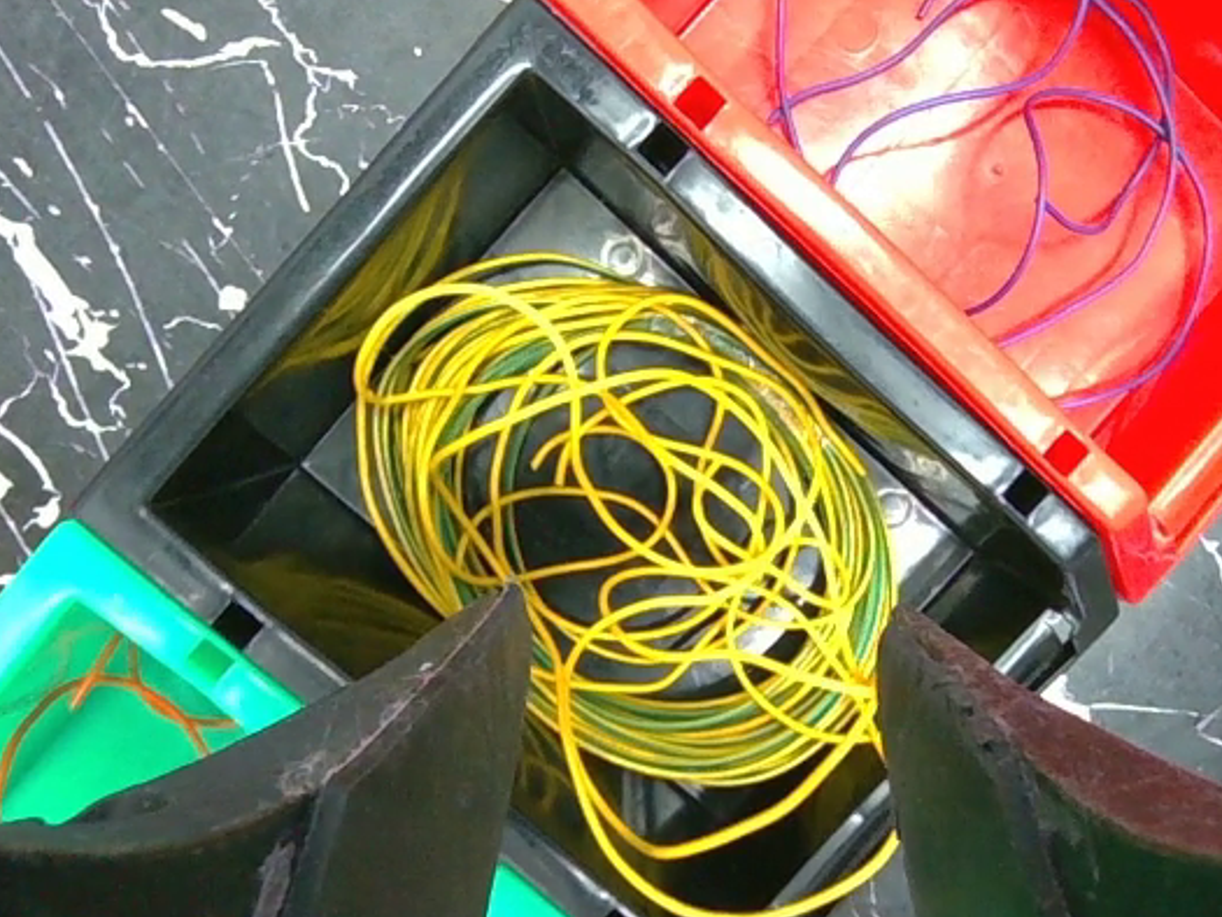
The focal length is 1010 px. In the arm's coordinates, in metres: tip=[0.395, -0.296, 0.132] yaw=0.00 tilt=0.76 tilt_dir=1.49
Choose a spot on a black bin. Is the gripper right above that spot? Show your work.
Black bin: at (196, 475)
Where the gripper would land: (668, 513)
Error right in the image: about -0.088 m
Error up in the image: about 0.017 m
Image right, in the arm's axes = (cos(yaw), sin(yaw)) = (cos(0.00), sin(0.00)) = (1.000, 0.000)
Image up, in the arm's axes = (-sin(yaw), cos(yaw)) = (0.000, 1.000)
Move = error right * image right + error up * image up = -0.088 * (1.000, 0.000) + 0.017 * (0.000, 1.000) = (-0.088, 0.017) m
Target = tip + move = (0.395, -0.296) + (-0.088, 0.017) = (0.307, -0.279) m
Length of the move = sqrt((-0.088)^2 + 0.017^2) = 0.090 m
Lined up (within 0.02 m)? 0.090 >= 0.02, so no
